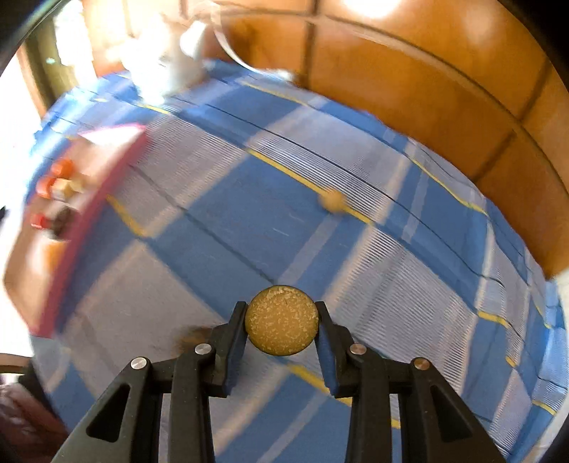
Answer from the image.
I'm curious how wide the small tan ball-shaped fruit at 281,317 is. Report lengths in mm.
34 millimeters

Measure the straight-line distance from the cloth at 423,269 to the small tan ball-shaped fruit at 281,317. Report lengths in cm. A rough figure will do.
18 centimeters

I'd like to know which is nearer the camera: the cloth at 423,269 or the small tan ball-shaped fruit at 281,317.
the small tan ball-shaped fruit

